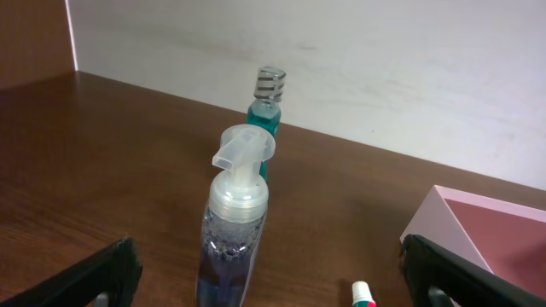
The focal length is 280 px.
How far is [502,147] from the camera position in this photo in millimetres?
571

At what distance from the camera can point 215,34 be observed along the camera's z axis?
571 mm

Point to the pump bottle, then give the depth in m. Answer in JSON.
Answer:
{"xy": [235, 230], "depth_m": 0.171}

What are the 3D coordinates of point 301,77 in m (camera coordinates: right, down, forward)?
(0.058, -0.161, 0.581)

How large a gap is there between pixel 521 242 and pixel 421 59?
0.342 meters

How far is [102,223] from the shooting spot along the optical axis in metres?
0.297

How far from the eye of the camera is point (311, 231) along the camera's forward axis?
35.0 cm

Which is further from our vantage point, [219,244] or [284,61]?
[284,61]

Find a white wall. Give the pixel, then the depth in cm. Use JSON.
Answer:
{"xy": [341, 60], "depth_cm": 55.0}

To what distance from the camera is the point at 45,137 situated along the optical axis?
40.8 cm

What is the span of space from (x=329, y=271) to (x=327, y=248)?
0.033 metres

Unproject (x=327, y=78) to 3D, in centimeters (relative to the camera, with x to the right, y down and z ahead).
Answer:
(11.0, -15.7, 57.2)

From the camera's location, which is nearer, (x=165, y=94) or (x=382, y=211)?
(x=382, y=211)

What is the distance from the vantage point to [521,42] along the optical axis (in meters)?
0.478

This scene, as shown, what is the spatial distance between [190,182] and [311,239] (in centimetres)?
17.9

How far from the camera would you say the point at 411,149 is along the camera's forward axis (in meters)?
0.611

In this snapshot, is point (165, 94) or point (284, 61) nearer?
point (284, 61)

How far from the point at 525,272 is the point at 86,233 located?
0.532m

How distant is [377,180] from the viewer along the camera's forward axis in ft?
1.615

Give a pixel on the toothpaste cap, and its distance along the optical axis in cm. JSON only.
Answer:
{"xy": [363, 295], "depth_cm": 26.5}
